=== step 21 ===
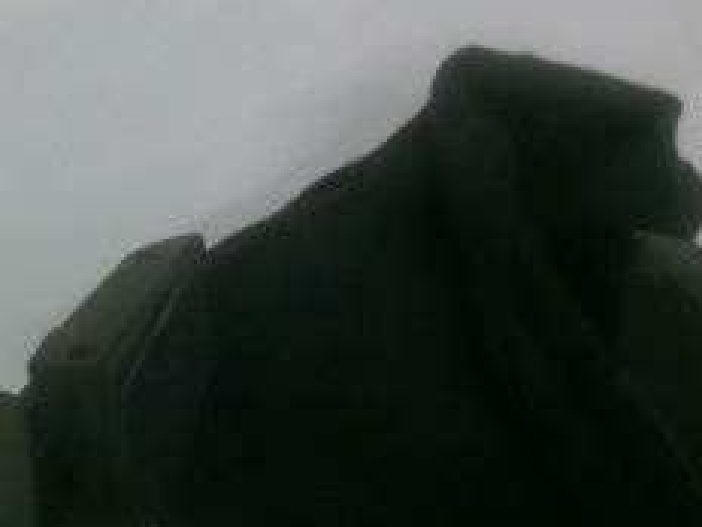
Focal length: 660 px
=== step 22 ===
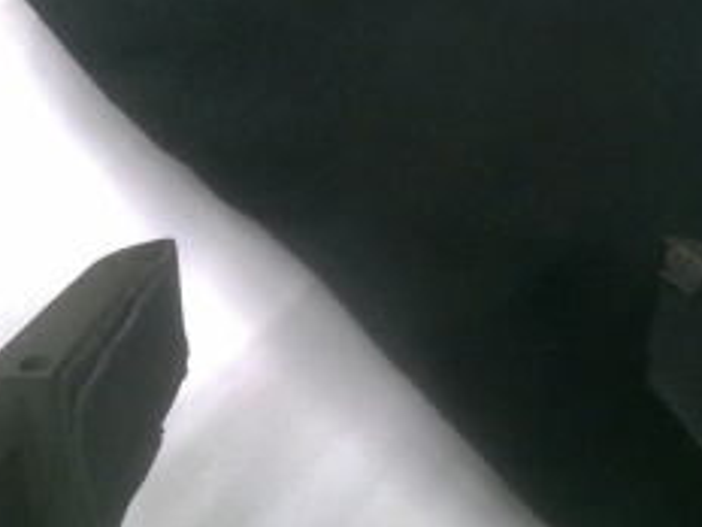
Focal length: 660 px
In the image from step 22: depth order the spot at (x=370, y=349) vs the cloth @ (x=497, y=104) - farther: cloth @ (x=497, y=104)
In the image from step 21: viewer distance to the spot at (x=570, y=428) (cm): 14.9
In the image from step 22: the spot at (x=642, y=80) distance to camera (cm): 16.2
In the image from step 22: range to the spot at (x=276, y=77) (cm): 13.5
